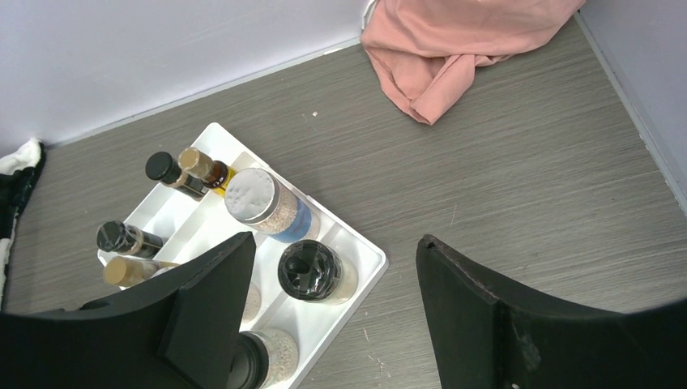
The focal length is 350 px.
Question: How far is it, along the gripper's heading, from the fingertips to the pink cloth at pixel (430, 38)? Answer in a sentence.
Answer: The gripper's remaining advance to be level with the pink cloth is 0.38 metres.

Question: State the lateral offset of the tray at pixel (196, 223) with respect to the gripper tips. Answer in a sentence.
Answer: With respect to the gripper tips, the lateral displacement of the tray is 0.21 metres left.

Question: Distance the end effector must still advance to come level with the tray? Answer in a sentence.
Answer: The fingertips would come level with the tray after a forward move of 0.23 metres.

